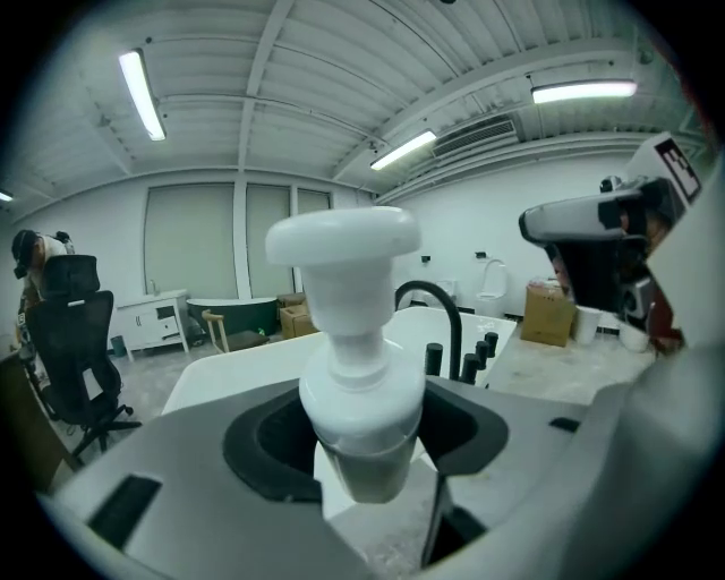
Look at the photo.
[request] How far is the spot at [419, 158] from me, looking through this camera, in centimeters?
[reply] 261.1 cm
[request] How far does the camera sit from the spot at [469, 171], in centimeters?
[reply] 240.4 cm
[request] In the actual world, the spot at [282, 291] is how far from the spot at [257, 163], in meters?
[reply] 2.342 m
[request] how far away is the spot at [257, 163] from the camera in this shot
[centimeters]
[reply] 223.5 cm
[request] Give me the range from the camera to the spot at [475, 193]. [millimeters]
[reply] 2461 mm
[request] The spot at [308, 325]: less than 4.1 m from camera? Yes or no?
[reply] yes
